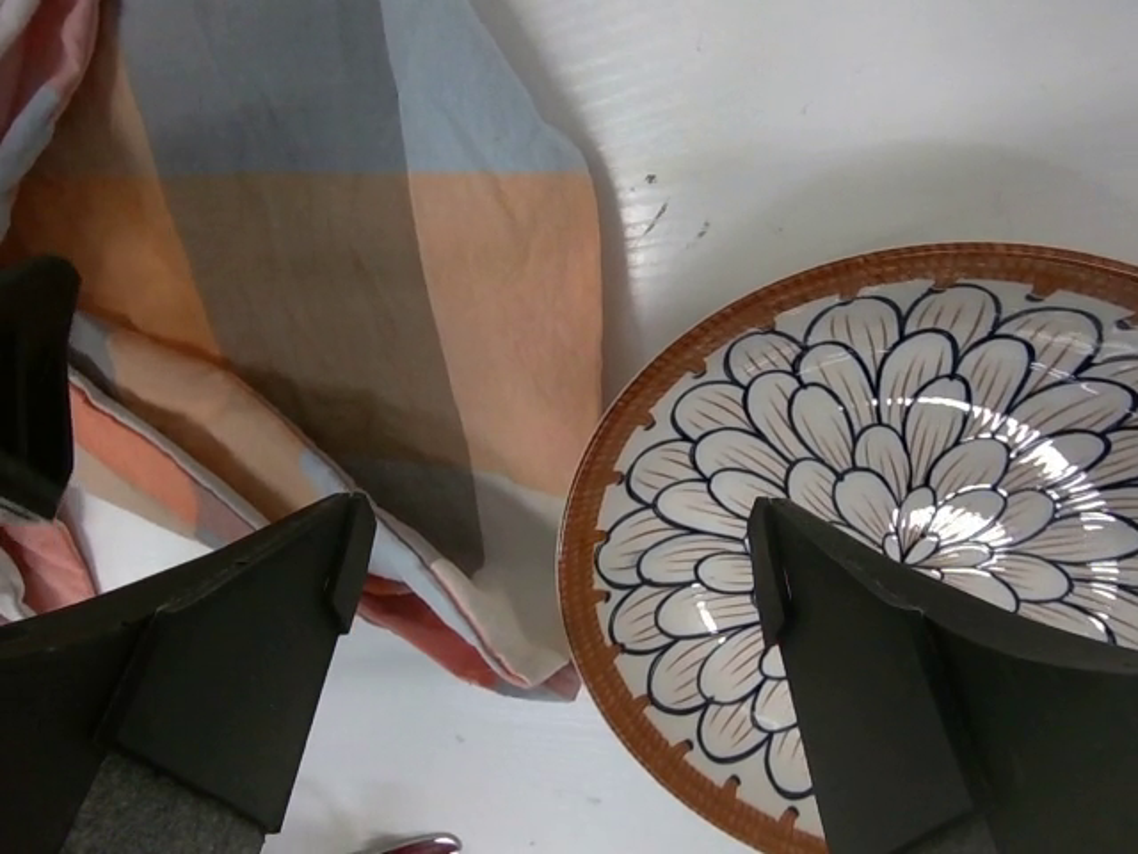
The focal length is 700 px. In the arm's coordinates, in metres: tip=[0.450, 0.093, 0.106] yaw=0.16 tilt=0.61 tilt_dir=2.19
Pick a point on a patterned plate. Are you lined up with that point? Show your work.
Patterned plate: at (934, 395)
Where the gripper would land, going straight down: (622, 430)
Offset right in the image ≈ 0.084 m
Offset up in the image ≈ 0.009 m
Image right, in the arm's axes = (cos(yaw), sin(yaw)) = (cos(0.16), sin(0.16)) = (0.987, 0.159)
Image up, in the arm's axes = (-sin(yaw), cos(yaw)) = (-0.159, 0.987)
Move = offset right · image right + offset up · image up = 0.084 · (0.987, 0.159) + 0.009 · (-0.159, 0.987) = (0.081, 0.022) m
New position = tip + move = (0.450, 0.093) + (0.081, 0.022) = (0.531, 0.115) m
Distance to move = √(0.081² + 0.022²) = 0.084 m
Lined up (within 0.02 m)? 0.084 ≥ 0.02, so no
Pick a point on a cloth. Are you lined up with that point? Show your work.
Cloth: at (317, 209)
Where the gripper would land, going straight down: (622, 430)
Offset right in the image ≈ -0.110 m
Offset up in the image ≈ 0.058 m
Image right, in the arm's axes = (cos(yaw), sin(yaw)) = (cos(0.16), sin(0.16)) = (0.987, 0.159)
Image up, in the arm's axes = (-sin(yaw), cos(yaw)) = (-0.159, 0.987)
Move = offset right · image right + offset up · image up = -0.110 · (0.987, 0.159) + 0.058 · (-0.159, 0.987) = (-0.118, 0.040) m
New position = tip + move = (0.450, 0.093) + (-0.118, 0.040) = (0.332, 0.133) m
Distance to move = √((-0.118)² + 0.040²) = 0.125 m
Lined up (within 0.02 m)? 0.125 ≥ 0.02, so no
